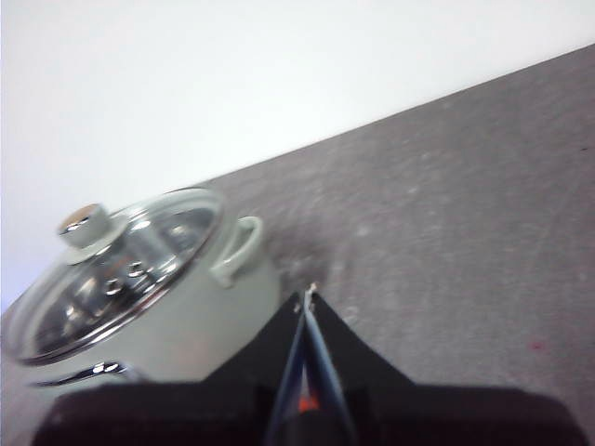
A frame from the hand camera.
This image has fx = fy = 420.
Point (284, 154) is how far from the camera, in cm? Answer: That's 86 centimeters.
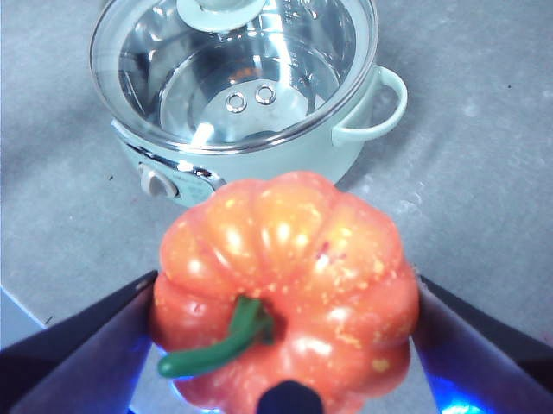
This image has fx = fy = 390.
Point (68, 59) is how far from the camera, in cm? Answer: That's 53 centimeters.
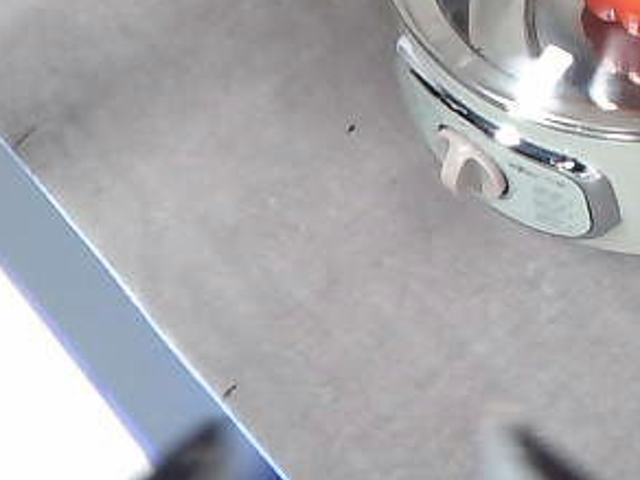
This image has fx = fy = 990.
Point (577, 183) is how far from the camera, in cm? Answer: That's 39 centimeters.
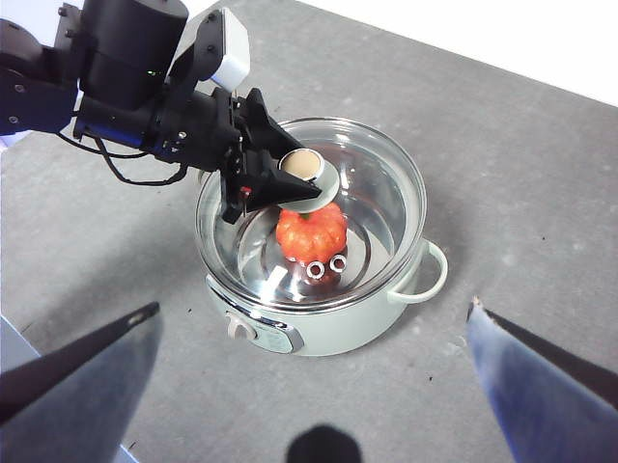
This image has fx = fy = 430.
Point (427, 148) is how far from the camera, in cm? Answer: That's 67 centimeters.
